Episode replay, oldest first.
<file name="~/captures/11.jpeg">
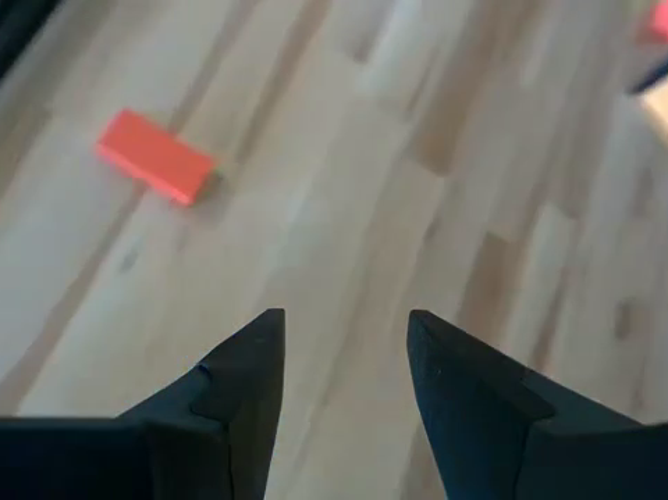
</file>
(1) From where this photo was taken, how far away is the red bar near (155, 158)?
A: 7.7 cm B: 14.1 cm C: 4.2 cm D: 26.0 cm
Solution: D
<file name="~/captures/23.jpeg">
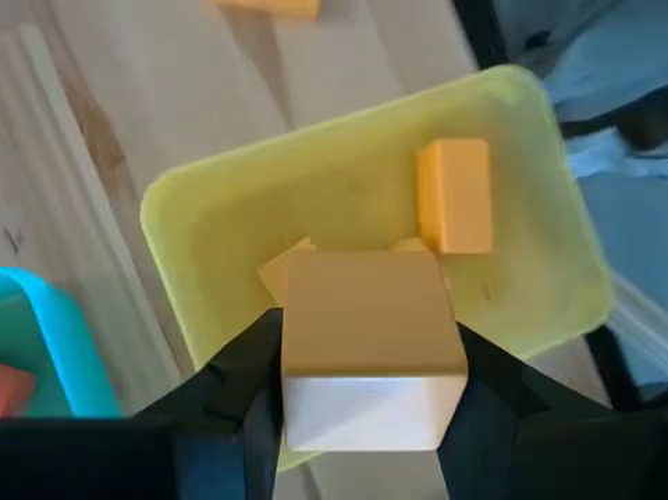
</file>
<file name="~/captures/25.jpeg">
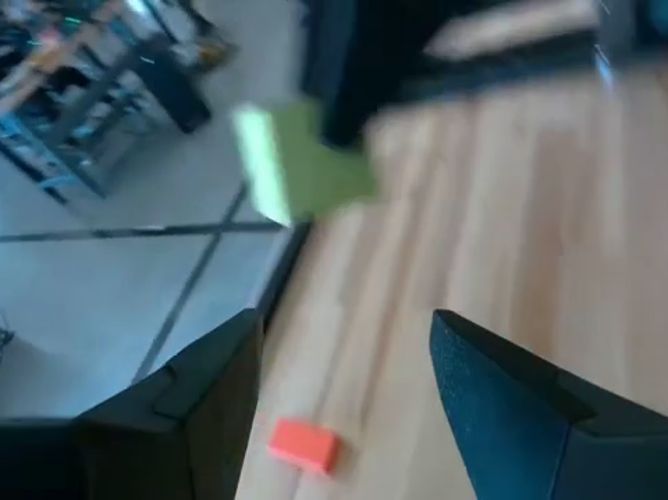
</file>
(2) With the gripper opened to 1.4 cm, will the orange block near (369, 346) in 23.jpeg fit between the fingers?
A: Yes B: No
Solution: B
